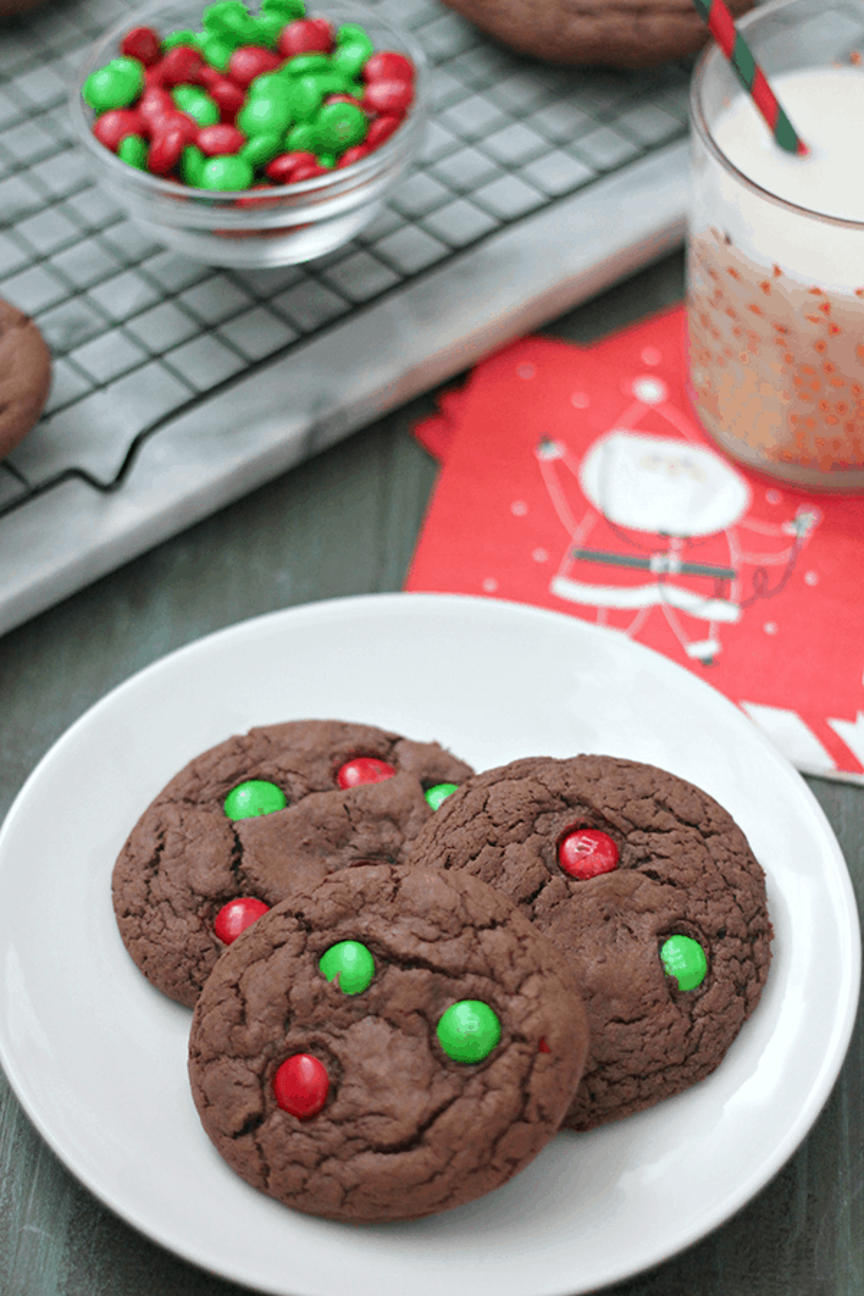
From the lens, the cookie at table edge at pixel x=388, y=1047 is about 38 centimeters away.
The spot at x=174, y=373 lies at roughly 55 centimeters from the camera.
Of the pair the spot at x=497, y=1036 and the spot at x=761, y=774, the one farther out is the spot at x=761, y=774.
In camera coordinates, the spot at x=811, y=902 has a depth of 42 centimeters.
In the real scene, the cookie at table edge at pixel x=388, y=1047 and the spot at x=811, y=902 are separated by 11 centimeters, point to point.
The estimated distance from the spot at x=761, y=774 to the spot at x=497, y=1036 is 10 centimeters.
